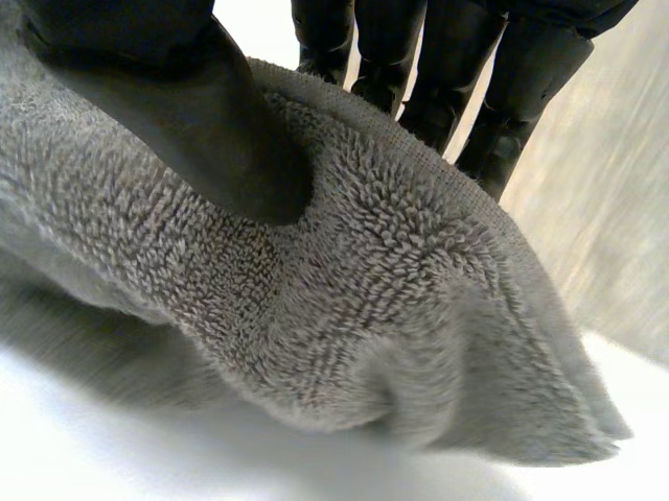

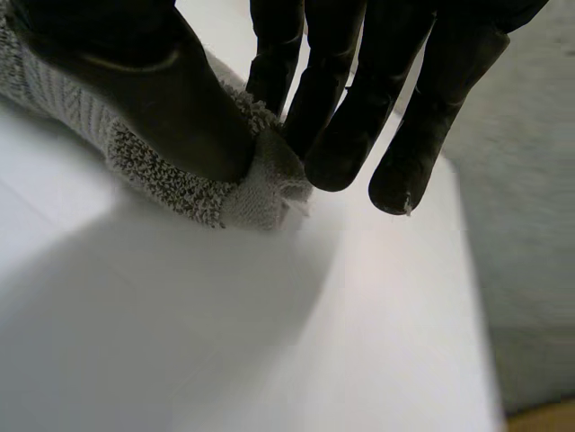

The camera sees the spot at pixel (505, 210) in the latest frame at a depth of 612 mm.
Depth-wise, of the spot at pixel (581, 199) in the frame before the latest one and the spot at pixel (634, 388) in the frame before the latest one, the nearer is the spot at pixel (634, 388) in the frame before the latest one.
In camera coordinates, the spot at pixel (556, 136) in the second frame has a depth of 532 mm.
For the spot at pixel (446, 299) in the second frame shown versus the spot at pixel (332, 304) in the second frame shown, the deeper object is the spot at pixel (446, 299) in the second frame shown.
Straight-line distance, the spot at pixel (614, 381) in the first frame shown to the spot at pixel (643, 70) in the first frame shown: 382 mm.
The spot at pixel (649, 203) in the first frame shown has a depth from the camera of 505 mm.
